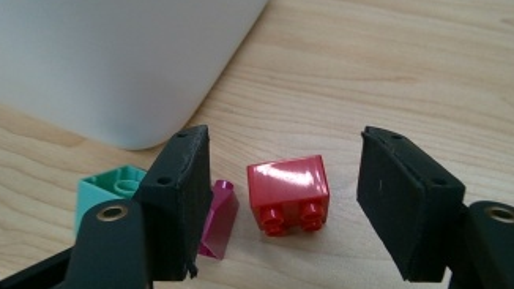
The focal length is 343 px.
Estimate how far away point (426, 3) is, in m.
0.23
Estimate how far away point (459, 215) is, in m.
0.07
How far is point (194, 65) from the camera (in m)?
0.17
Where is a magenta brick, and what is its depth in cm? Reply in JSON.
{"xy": [218, 218], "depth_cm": 13.7}
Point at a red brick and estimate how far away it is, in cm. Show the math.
Position in the image: (287, 191)
Edges: (249, 202), (329, 191)
Size in pixels = sqrt((329 - 249)^2 + (202 - 191)^2) = 81 px
Actual size ≈ 3.0 cm
Depth = focal length * actual size / size in pixels = 343 * 3.0 / 81 = 12.7 cm
